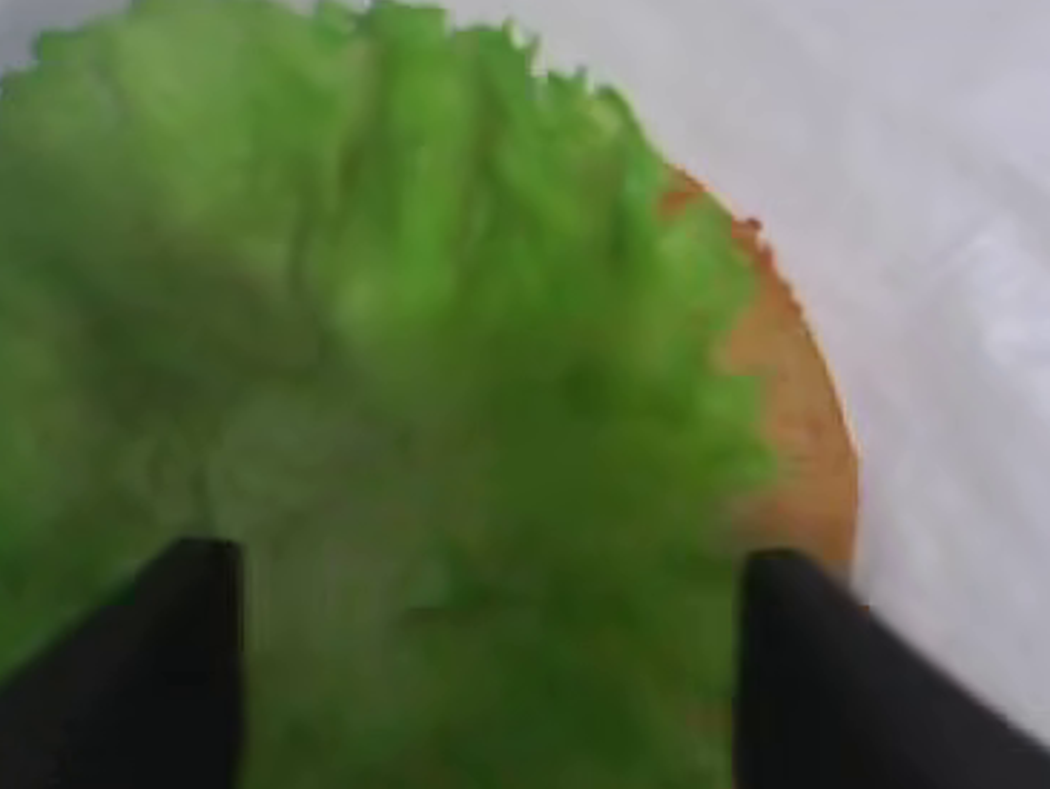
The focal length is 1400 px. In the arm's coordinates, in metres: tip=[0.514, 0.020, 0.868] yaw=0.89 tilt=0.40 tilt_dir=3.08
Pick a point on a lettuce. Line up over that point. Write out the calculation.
Lettuce: pixel (314, 546)
Spot straight below the gripper: (565, 553)
Error right in the picture ≈ -0.028 m
Error up in the picture ≈ -0.001 m
Picture right, in the arm's axes = (cos(yaw), sin(yaw)) = (cos(0.89), sin(0.89)) = (0.629, 0.777)
Picture up, in the arm's axes = (-sin(yaw), cos(yaw)) = (-0.777, 0.629)
Move = error right × picture right + error up × picture up = -0.028 × (0.629, 0.777) + (-0.001) × (-0.777, 0.629) = (-0.017, -0.022) m
Target = tip + move = (0.514, 0.020) + (-0.017, -0.022) = (0.497, -0.002) m
Length of the move = √((-0.017)² + (-0.022)²) = 0.028 m
Lined up to begin with (within 0.02 m)? 0.028 ≥ 0.02, so no
